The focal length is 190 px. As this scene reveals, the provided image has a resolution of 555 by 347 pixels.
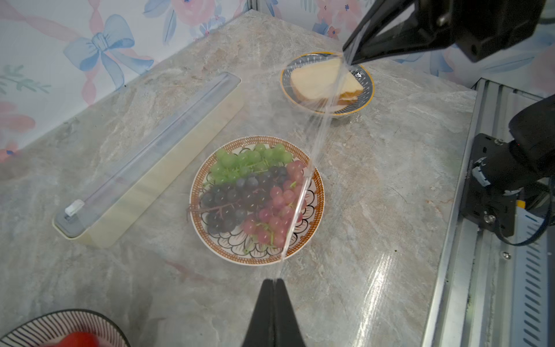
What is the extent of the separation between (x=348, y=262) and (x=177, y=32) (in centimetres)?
67.5

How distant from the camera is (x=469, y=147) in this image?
0.39 metres

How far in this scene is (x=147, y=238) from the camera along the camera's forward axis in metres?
0.29

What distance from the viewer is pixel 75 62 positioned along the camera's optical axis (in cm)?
40.2

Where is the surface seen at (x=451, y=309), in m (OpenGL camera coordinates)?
(0.235, -0.164, -0.255)

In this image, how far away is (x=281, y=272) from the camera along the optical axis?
10.77 inches

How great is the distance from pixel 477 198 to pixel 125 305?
554 millimetres

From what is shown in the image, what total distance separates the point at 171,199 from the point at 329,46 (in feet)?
1.87

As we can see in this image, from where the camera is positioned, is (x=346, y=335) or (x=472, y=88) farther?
(x=472, y=88)

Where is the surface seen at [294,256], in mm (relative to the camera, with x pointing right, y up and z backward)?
(31, -110, -284)

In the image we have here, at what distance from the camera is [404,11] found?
0.16 meters

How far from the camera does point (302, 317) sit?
24.9cm

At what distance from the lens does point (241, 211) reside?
278 millimetres

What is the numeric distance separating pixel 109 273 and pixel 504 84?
2.976 ft

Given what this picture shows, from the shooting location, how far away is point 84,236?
9.86 inches

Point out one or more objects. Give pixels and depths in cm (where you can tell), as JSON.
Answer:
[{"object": "plate", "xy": [193, 195], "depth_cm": 30.7}, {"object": "wrap", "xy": [318, 141]}]

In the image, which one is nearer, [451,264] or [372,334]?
[372,334]
